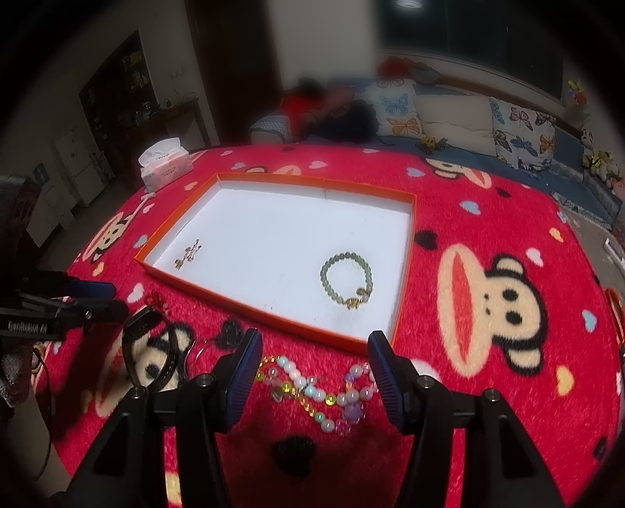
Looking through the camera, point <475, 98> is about one hundred two centimetres away.
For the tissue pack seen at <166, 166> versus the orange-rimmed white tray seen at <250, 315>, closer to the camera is the orange-rimmed white tray.
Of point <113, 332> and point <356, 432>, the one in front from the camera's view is point <356, 432>.
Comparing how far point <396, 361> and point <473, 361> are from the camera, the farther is point <473, 361>.
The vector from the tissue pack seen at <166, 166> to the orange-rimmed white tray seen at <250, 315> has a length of forty-three centimetres.
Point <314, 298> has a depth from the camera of twenty-one centimetres.
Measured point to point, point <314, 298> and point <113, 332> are twenty-five centimetres apart.
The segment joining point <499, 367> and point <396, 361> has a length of fourteen centimetres.
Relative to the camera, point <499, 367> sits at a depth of fifteen centimetres.
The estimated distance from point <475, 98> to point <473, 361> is one hundred seventy-eight centimetres.
